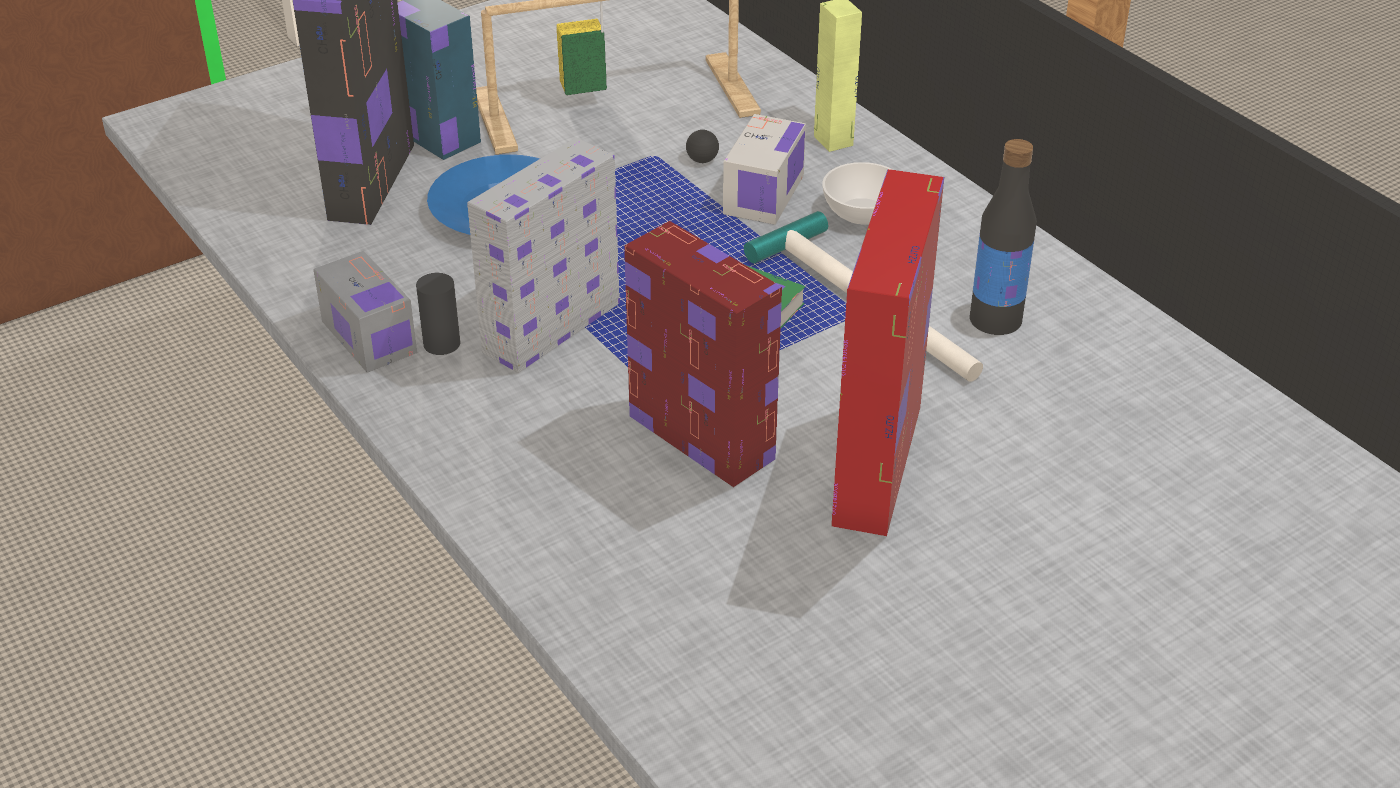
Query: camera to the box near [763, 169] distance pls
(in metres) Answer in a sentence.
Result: It's roughly 2.16 m from the lens.
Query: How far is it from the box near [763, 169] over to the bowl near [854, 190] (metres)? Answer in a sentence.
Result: It comes to 0.14 m.
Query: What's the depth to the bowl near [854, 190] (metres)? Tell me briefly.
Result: Estimated at 2.24 m.
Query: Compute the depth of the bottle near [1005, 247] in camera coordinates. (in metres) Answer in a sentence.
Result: The bottle near [1005, 247] sits about 1.96 m away.
